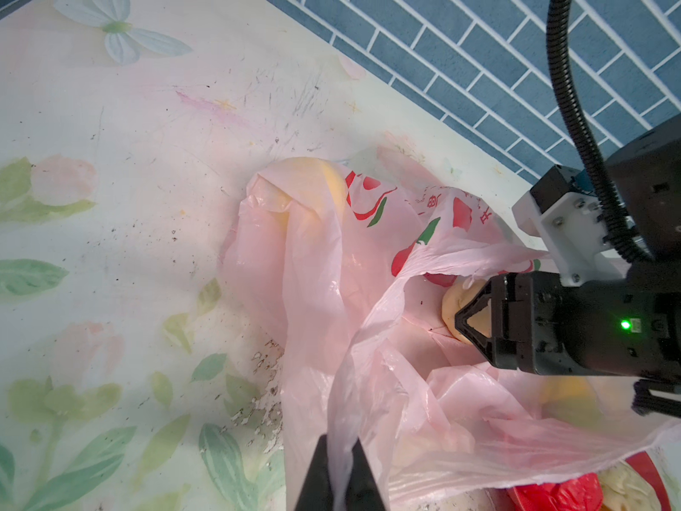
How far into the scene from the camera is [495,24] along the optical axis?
48.2 cm

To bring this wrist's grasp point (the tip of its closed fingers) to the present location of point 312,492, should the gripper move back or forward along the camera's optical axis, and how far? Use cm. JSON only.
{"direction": "back", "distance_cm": 2.5}

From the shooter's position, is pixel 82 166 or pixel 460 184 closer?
pixel 82 166

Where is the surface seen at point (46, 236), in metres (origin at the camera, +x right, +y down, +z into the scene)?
(-0.215, -0.013, 0.208)

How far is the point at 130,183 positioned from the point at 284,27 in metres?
0.36

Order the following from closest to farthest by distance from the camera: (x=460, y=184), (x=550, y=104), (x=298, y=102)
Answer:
(x=298, y=102) → (x=460, y=184) → (x=550, y=104)

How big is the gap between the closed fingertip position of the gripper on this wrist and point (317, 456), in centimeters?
1.4

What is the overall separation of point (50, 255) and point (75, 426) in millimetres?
113

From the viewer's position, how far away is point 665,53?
476 mm

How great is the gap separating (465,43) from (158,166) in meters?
0.51

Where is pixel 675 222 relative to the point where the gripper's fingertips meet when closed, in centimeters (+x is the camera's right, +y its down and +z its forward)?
(12.7, -7.0, 2.0)

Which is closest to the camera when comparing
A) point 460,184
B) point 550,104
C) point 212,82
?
point 212,82

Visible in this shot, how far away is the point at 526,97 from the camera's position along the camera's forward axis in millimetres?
553

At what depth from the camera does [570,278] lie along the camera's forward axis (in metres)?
0.18

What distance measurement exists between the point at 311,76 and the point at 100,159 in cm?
30.7

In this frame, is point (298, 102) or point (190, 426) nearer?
point (190, 426)

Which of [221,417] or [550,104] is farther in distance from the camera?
[550,104]

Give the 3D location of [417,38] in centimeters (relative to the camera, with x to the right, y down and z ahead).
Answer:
(12.9, -33.8, 51.3)

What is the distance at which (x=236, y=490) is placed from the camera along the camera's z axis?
0.19 m

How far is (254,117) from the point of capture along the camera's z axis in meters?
0.36

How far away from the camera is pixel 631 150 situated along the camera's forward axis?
120 mm

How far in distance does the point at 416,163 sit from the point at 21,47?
0.46 m

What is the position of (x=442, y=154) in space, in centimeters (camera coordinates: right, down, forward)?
(18.1, -16.5, 52.5)

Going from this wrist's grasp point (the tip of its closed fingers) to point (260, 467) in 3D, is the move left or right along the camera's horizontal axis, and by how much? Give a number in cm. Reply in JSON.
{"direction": "left", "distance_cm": 5.6}

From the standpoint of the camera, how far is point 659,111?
0.54 metres

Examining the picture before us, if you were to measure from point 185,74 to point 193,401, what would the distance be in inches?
12.92

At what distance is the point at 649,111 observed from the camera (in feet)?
1.77
